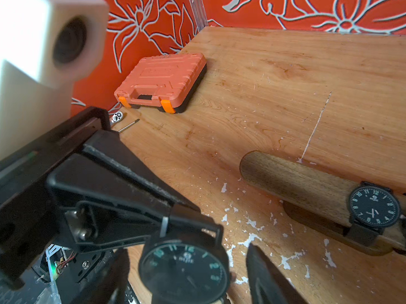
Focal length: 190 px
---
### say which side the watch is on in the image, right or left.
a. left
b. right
b

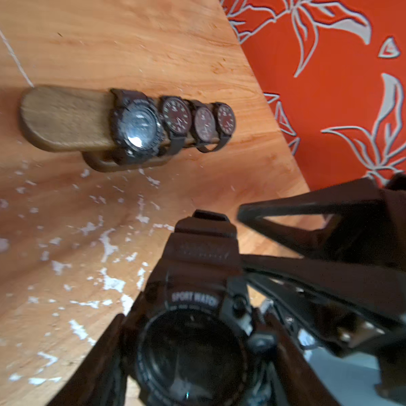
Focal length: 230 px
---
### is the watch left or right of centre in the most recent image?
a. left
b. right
a

